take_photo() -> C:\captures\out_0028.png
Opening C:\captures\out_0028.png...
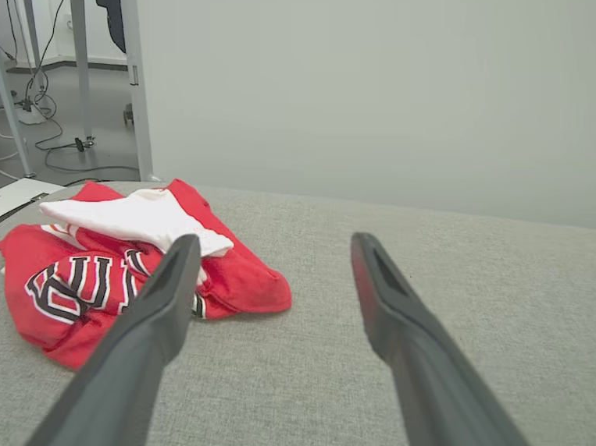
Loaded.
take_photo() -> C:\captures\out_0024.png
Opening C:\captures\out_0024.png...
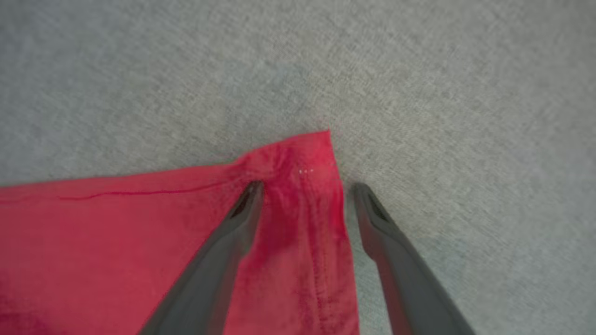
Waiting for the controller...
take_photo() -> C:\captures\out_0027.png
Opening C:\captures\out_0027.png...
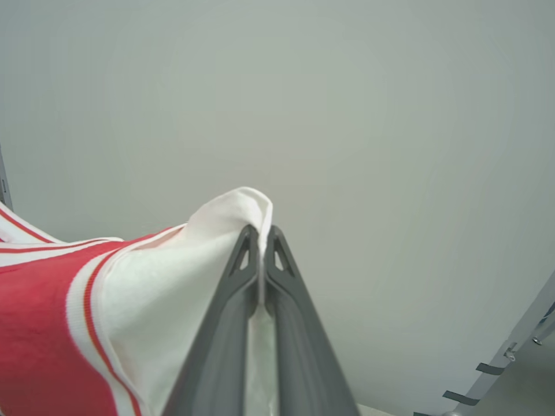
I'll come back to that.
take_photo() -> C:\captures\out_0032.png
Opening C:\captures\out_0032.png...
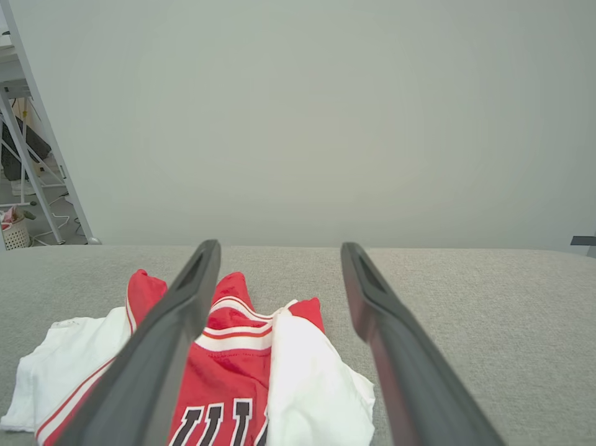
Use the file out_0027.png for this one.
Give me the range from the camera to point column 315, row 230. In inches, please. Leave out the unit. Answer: 20.3
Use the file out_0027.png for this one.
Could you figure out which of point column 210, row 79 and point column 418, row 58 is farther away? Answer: point column 210, row 79
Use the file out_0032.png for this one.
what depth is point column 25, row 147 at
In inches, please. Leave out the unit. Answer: 47.4
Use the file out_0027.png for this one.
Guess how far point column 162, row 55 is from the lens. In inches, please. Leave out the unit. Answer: 18.2
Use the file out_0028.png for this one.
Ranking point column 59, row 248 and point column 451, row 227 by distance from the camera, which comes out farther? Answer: point column 451, row 227
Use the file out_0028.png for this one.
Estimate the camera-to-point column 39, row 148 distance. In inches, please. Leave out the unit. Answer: 56.9
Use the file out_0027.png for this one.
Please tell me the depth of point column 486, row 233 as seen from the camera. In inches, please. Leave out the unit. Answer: 18.0
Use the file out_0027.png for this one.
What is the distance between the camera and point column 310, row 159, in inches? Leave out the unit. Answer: 18.6
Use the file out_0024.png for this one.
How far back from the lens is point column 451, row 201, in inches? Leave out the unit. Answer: 4.0
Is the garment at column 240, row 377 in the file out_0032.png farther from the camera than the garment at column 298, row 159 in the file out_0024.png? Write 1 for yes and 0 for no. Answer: 1
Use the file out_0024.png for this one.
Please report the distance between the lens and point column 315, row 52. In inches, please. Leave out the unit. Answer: 3.5
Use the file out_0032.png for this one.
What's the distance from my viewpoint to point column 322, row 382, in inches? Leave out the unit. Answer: 8.3
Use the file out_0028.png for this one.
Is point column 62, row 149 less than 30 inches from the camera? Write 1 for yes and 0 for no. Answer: 0
